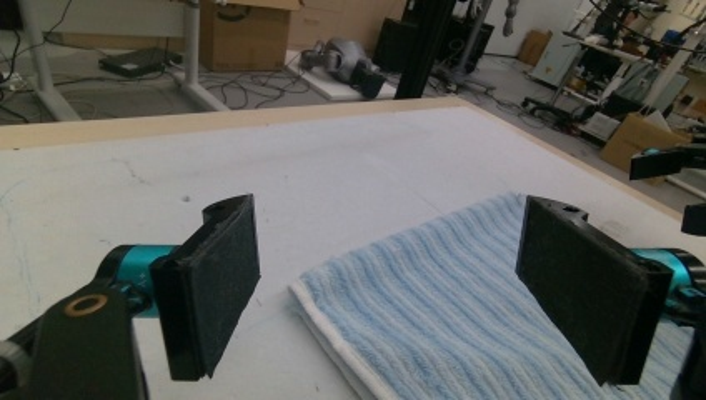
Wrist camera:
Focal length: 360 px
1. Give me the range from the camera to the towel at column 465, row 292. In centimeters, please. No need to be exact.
approximately 25 cm
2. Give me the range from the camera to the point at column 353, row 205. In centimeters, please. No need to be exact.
approximately 30 cm
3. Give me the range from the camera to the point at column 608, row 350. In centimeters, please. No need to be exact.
approximately 7 cm
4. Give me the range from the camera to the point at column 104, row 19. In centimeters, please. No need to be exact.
approximately 146 cm
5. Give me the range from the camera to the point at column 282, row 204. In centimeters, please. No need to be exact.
approximately 28 cm
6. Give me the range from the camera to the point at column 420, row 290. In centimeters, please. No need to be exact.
approximately 24 cm
